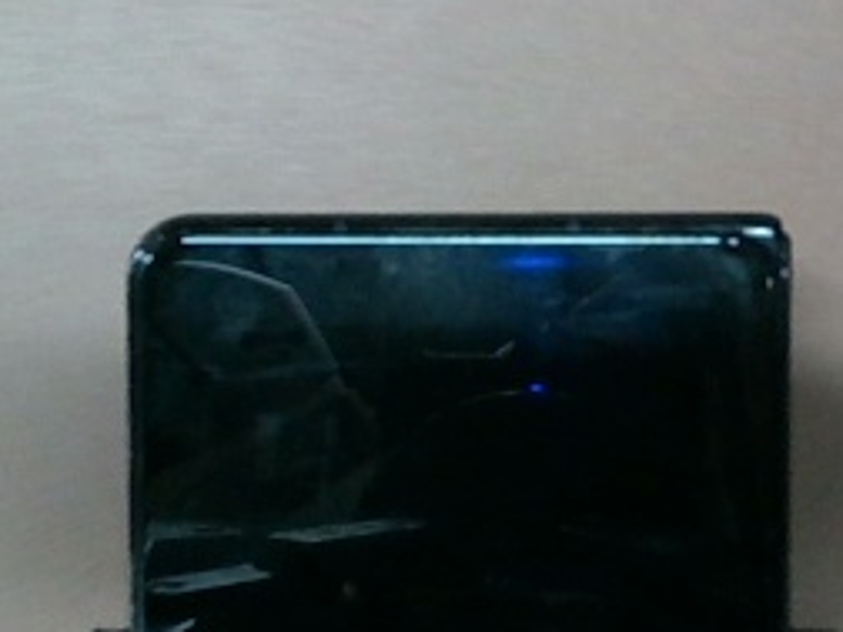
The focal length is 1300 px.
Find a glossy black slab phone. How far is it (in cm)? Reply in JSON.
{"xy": [463, 459], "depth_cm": 13.4}
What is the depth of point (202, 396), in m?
0.134
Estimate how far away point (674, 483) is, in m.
0.134
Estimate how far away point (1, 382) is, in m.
0.168
